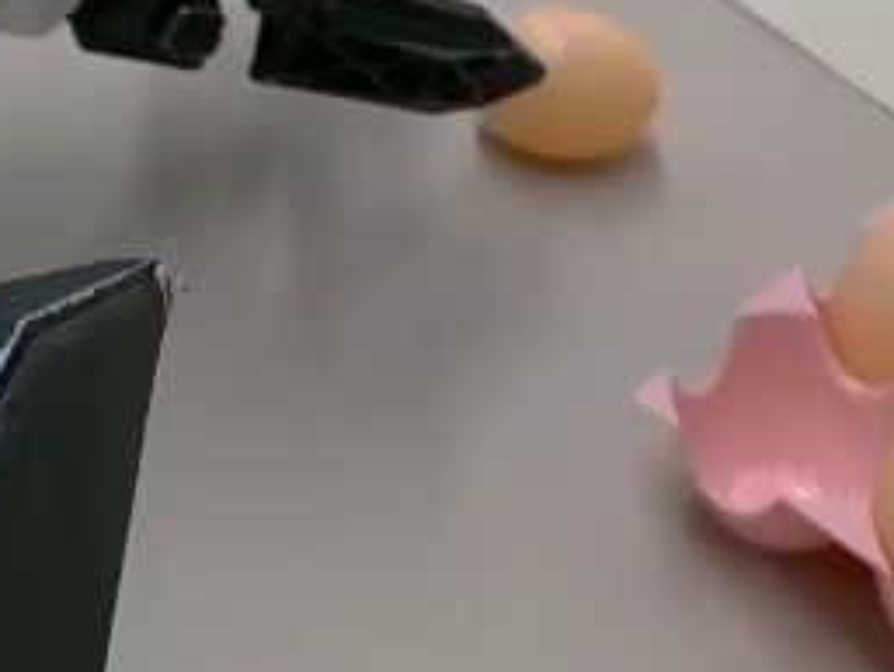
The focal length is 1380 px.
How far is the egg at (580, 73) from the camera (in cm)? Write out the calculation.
Physical size ≈ 4.0 cm
Endpoints: (552, 166), (598, 16)
Size in the image = √((598 − 552)² + (166 − 16)²) = 157 px
Distance = focal length × physical size / size in the image = 1380 × 4.0 / 157 = 35.2 cm
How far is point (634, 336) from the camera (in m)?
0.32
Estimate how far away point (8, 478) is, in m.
0.07
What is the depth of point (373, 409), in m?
0.29
